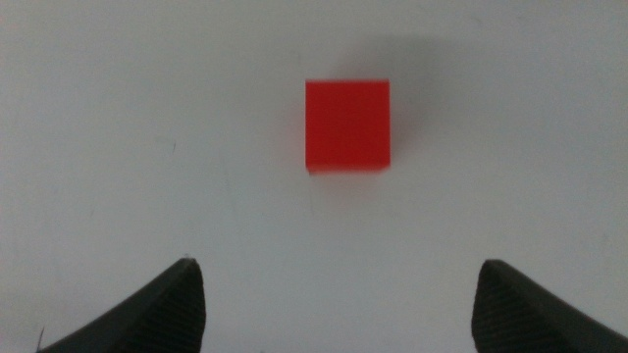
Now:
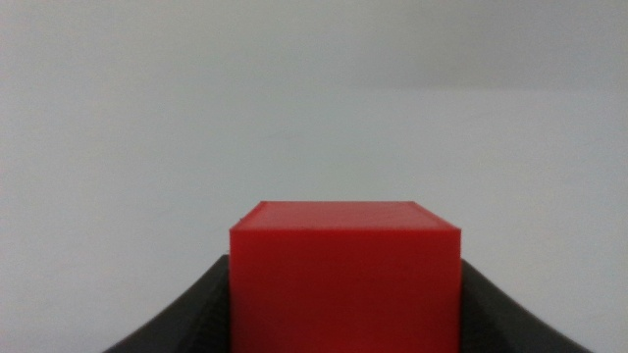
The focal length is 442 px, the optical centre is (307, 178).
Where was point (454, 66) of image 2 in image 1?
hidden
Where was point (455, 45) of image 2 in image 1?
hidden
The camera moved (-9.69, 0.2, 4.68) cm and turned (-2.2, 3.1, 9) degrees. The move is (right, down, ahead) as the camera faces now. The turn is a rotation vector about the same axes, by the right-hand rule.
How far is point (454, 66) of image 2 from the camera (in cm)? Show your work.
Match in image 1: hidden, so can't triangulate
Estimated depth: about 26.1 cm
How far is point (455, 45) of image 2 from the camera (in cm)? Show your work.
Match in image 1: hidden, so can't triangulate
Estimated depth: about 26.1 cm
